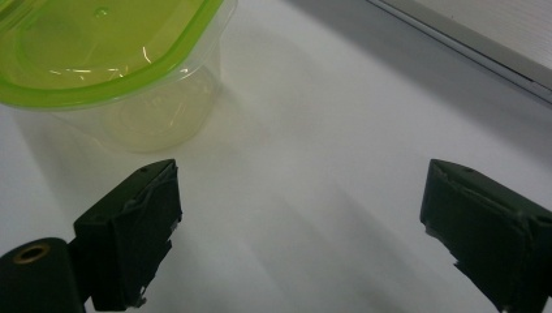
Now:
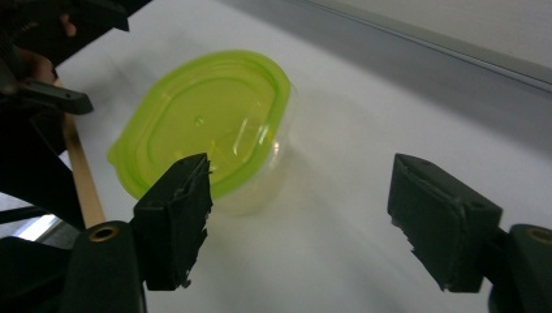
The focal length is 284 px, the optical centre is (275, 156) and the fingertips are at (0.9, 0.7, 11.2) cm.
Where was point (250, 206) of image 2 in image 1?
[162, 143]
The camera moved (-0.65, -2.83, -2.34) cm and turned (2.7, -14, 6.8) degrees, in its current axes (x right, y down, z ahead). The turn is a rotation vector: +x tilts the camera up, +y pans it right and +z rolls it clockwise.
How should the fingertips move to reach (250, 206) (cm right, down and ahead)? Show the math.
Match in image 1: (162, 143)
Lens distortion: small
Without the rotation = (162, 143) rotated by (-2.7, 14, -6.8) degrees = (237, 165)
Shift in y = 165 - 206 = -41 px
Pixels from centre = 165 - 156 = 9 px
Depth = (focal length * move down - pixels from centre * move ahead) / shift = (284 * (-2.83) - 9 * (-2.34)) / (-41) = (-803.72 - (-21.06)) / (-41) = -782.66 / (-41) = 19.1 cm
Right of the camera = (x - centre x) * depth / focal length = (250 - 275) * 19.1 / 284 = -1.7 cm
Down from the camera = (y - centre y) * depth / focal length = (206 - 156) * 19.1 / 284 = 3.4 cm
From the fingertips = (right, down, depth) - fingertips = (-1.7, 3.4, 19.1) - (0.9, 0.7, 11.2) = (-2.6, 2.7, 7.9) cm
Between the fingers? no
